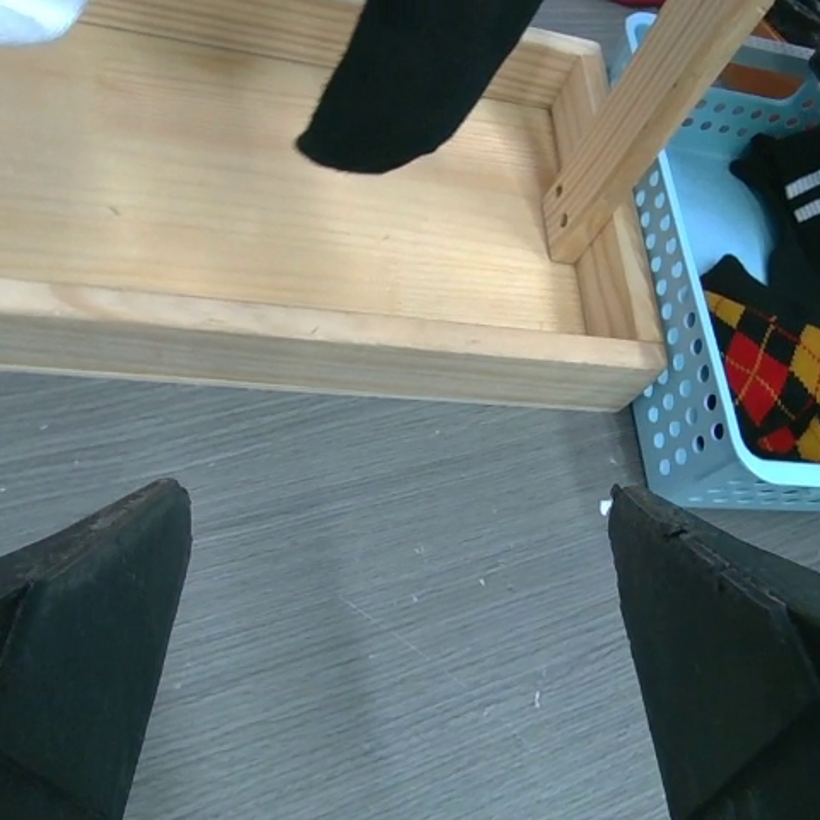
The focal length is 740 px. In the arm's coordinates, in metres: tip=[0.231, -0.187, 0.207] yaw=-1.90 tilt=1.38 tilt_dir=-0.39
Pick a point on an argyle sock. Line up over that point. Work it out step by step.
Argyle sock: at (427, 52)
Spot straight below the gripper: (275, 662)
Offset right in the image ≈ 0.003 m
Offset up in the image ≈ 0.119 m
Image right, in the arm's axes = (cos(yaw), sin(yaw)) = (cos(-1.90), sin(-1.90)) = (-0.323, -0.946)
Image up, in the arm's axes = (-sin(yaw), cos(yaw)) = (0.946, -0.323)
Move = offset right × image right + offset up × image up = 0.003 × (-0.323, -0.946) + 0.119 × (0.946, -0.323) = (0.112, -0.041) m
Target = tip + move = (0.231, -0.187) + (0.112, -0.041) = (0.343, -0.228) m
Distance to move = √(0.112² + (-0.041)²) = 0.119 m
Lined up before the move (within 0.02 m)? 0.119 ≥ 0.02, so no
